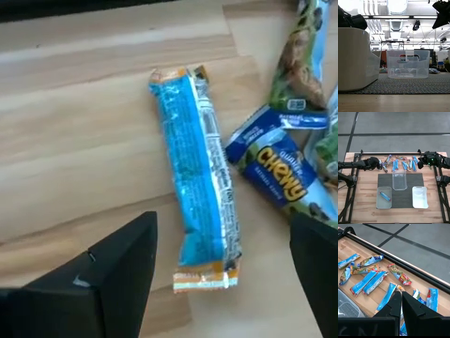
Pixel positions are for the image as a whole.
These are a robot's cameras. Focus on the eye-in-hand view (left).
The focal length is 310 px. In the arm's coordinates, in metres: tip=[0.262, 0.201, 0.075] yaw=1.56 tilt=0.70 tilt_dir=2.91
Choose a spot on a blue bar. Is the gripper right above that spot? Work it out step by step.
Blue bar: pixel (198, 178)
Going straight down, the gripper lands at: (199, 239)
Gap right in the picture ≈ 0.001 m
Gap up in the picture ≈ 0.033 m
Picture right, in the arm's axes = (cos(yaw), sin(yaw)) = (cos(1.56), sin(1.56)) = (0.011, 1.000)
Picture up, in the arm's axes = (-sin(yaw), cos(yaw)) = (-1.000, 0.011)
Move = gap right × picture right + gap up × picture up = 0.001 × (0.011, 1.000) + 0.033 × (-1.000, 0.011) = (-0.033, 0.001) m
Goal = tip + move = (0.262, 0.201) + (-0.033, 0.001) = (0.229, 0.202) m
Length of the move = √((-0.033)² + 0.001²) = 0.033 m
Lined up (within 0.02 m)? 0.033 ≥ 0.02, so no
